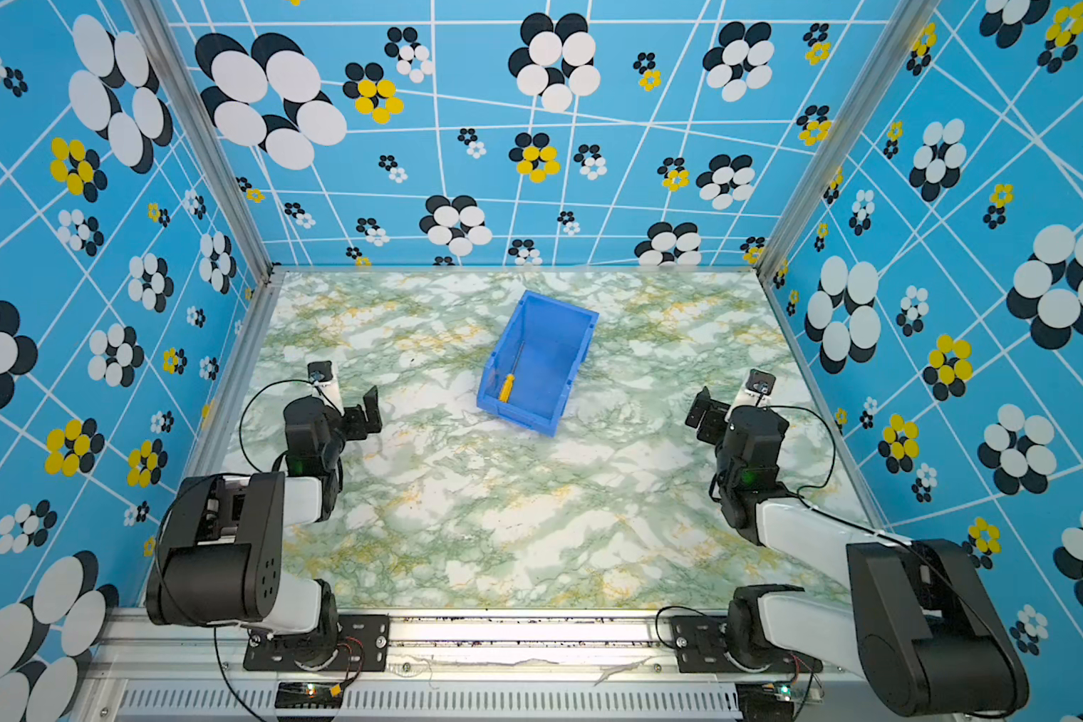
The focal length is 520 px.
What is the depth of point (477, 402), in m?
0.96
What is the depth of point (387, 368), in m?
1.05
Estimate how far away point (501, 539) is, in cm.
84.7
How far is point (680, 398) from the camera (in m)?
1.01
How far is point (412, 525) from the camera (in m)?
0.86
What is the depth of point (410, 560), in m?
0.83
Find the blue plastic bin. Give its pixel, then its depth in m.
(543, 343), 1.084 m
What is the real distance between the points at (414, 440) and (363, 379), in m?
0.17
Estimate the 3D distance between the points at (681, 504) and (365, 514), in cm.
53.0
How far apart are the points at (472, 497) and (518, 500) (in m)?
0.08
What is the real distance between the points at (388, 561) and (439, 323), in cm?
48.3
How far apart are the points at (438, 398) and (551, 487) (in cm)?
26.9
